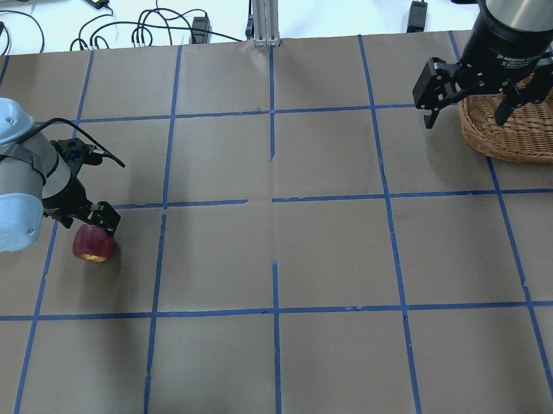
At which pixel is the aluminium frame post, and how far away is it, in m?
(265, 14), 0.974 m
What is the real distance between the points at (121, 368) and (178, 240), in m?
0.268
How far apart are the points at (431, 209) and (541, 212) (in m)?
0.220
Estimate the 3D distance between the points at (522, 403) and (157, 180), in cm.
83.2
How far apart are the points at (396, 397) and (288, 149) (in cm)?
55.0
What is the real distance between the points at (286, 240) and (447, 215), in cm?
34.5
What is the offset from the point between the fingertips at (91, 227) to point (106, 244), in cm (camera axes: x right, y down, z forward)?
2.4, 3.3, 1.5
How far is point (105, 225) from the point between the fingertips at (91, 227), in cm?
7.3
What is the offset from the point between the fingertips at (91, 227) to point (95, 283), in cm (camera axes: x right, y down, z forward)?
-0.4, 11.7, 3.1
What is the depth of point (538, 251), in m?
0.804
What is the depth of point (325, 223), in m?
0.858
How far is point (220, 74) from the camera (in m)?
1.042
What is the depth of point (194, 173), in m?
0.924
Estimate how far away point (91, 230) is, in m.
0.802
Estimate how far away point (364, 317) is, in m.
0.773
